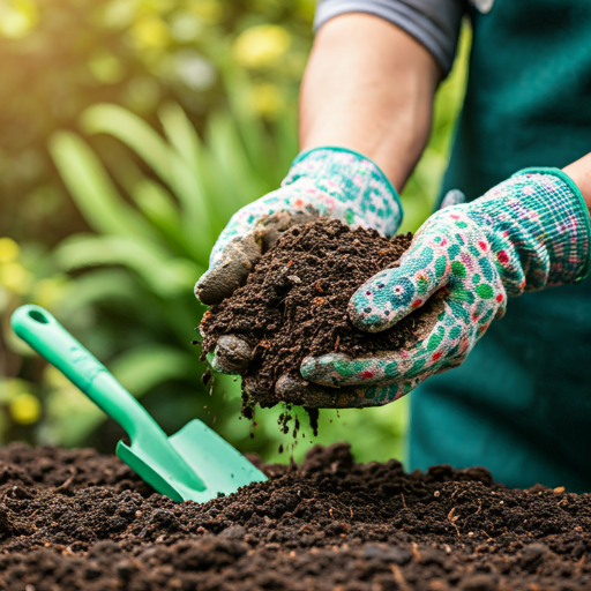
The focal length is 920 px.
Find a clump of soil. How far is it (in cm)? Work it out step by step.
Location: (307, 303)
Edges: (201, 358), (411, 238)
Size in the image = √((411 − 201)² + (358 − 238)²) = 242 px
Physical size ≈ 15.9 cm
Depth = focal length × physical size / size in the image = 920 × 15.9 / 242 = 60.4 cm
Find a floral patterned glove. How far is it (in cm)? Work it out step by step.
Location: (290, 208)
Edges: (204, 303), (368, 159)
Size in the image = √((368 − 204)² + (303 − 159)²) = 218 px
Physical size ≈ 16.1 cm
Depth = focal length × physical size / size in the image = 920 × 16.1 / 218 = 67.9 cm
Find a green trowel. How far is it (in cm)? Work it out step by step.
Location: (149, 444)
Edges: (13, 315), (227, 493)
Size in the image = √((227 − 13)² + (493 − 315)²) = 278 px
Physical size ≈ 20.9 cm
Depth = focal length × physical size / size in the image = 920 × 20.9 / 278 = 69.2 cm
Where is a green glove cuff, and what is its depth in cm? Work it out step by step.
Location: (349, 186)
Edges: (298, 155), (401, 217)
Size in the image = √((401 − 298)² + (217 − 155)²) = 120 px
Physical size ≈ 9.2 cm
Depth = focal length × physical size / size in the image = 920 × 9.2 / 120 = 70.5 cm
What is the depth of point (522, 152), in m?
0.759
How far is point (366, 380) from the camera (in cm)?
57.0
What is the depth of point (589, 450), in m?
0.756
